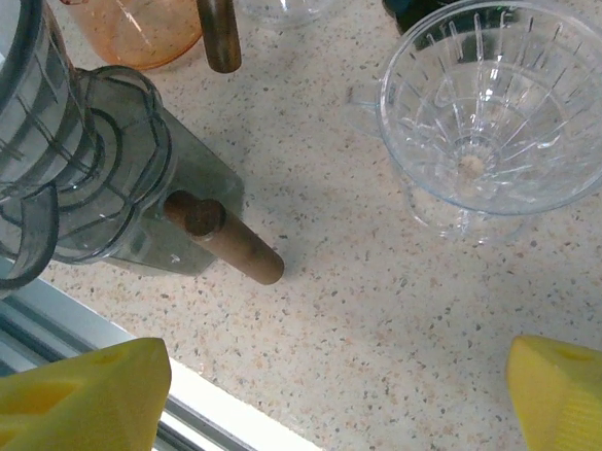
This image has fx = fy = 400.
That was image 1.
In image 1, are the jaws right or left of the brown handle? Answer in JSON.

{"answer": "right"}

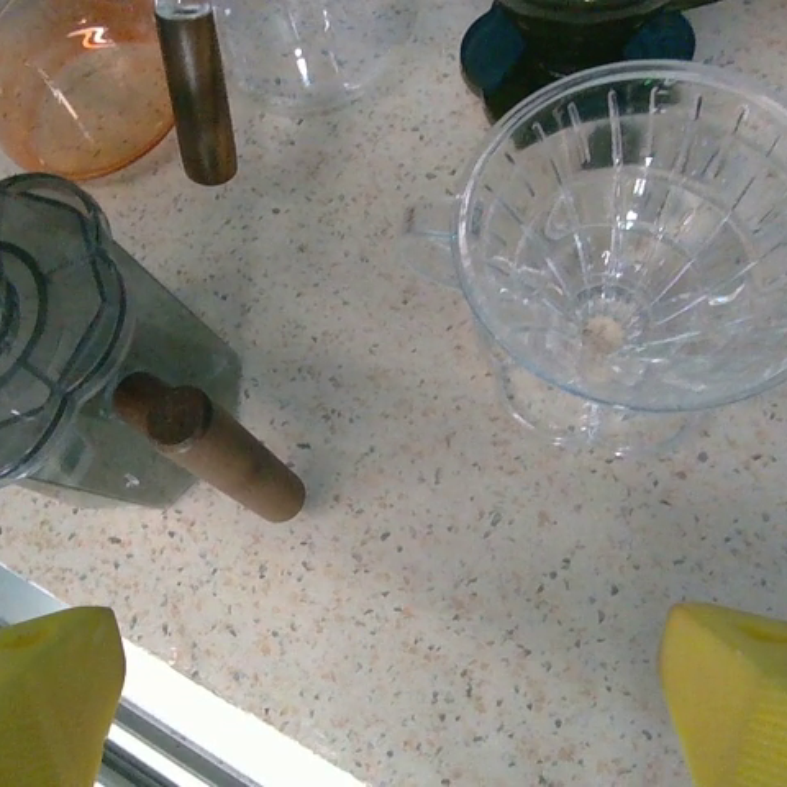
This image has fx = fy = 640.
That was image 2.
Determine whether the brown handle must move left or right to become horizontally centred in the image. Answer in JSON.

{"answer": "right"}

